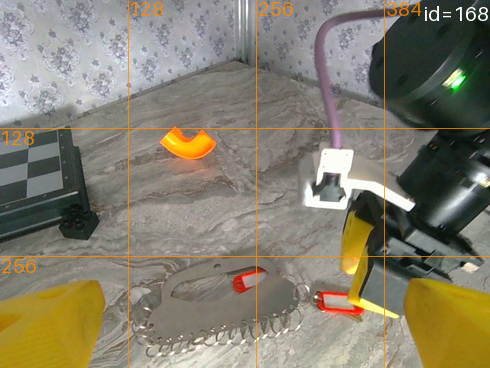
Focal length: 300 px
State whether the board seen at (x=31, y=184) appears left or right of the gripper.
Left.
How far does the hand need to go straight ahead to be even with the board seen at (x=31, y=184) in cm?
~27cm.
